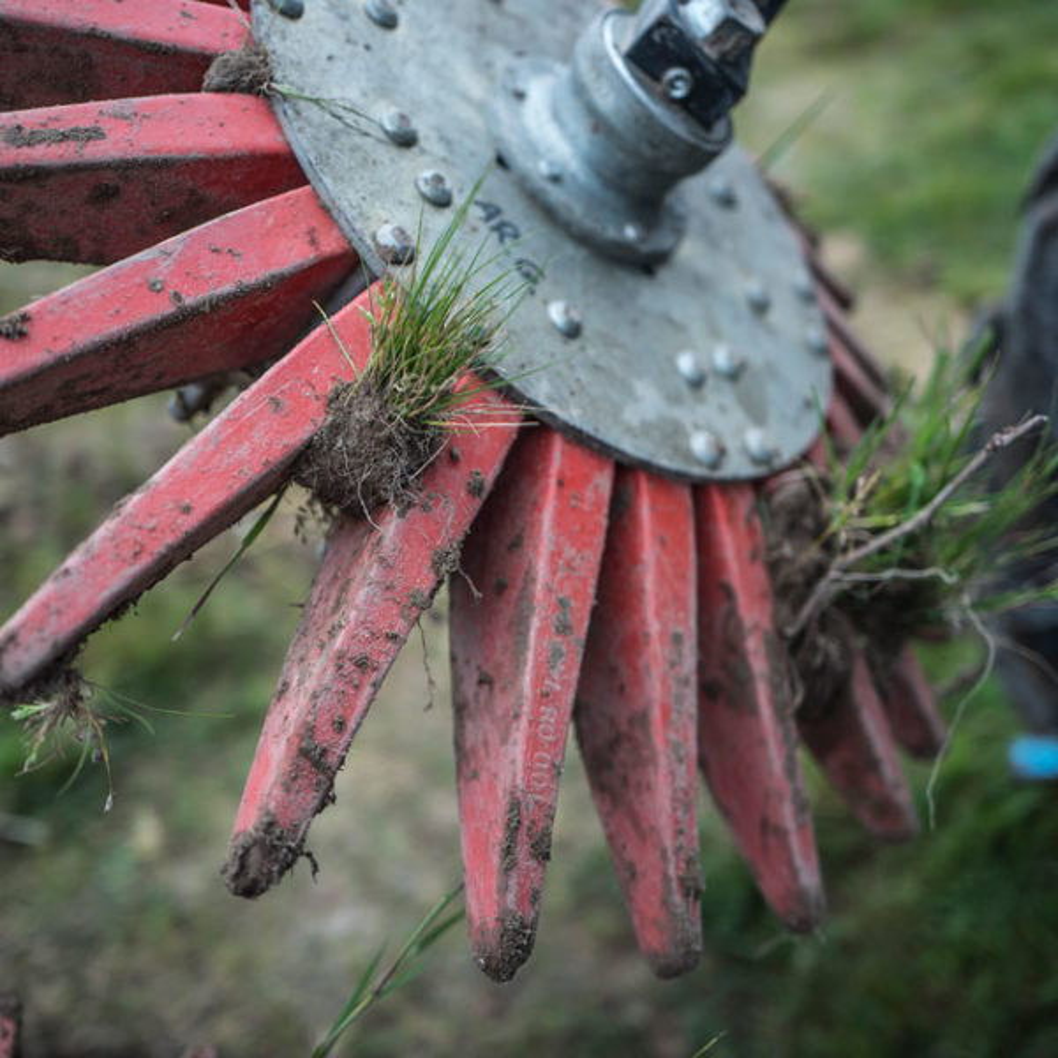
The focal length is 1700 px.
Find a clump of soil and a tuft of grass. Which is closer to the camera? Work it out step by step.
Clump of soil: at (797, 584), depth ≈ 52.6 cm
Tuft of grass: at (415, 376), depth ≈ 43.8 cm
Compare the depths: 43.8 < 52.6
Closer: tuft of grass
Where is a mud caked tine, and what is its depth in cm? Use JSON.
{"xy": [521, 676], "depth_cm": 45.3}
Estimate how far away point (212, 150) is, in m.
0.452
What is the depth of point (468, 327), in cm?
45.0
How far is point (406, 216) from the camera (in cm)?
47.0
